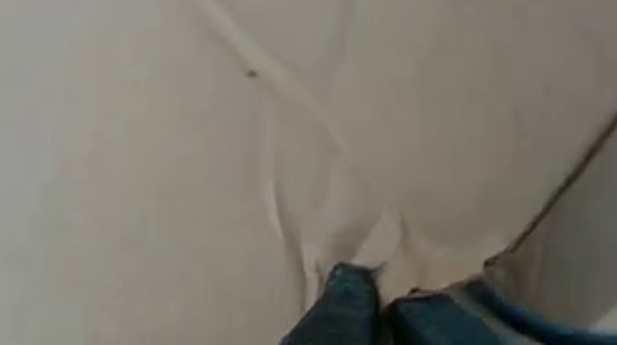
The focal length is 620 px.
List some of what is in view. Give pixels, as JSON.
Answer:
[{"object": "box", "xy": [356, 237]}]

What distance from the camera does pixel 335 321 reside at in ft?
0.268

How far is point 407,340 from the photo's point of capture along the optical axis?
7.6cm

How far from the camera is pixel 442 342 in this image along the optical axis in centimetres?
7.5

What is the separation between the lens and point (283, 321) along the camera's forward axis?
170 mm
